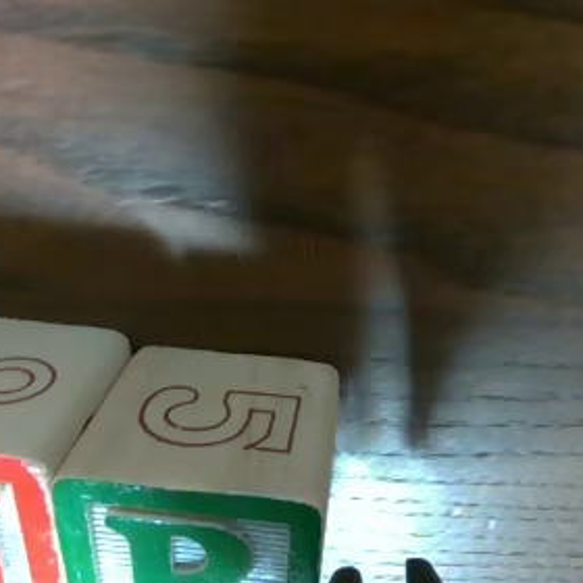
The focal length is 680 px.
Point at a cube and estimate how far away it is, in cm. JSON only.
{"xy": [192, 482], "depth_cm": 7.5}
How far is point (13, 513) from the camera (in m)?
0.075
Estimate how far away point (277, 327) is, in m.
0.097
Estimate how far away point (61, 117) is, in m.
0.082
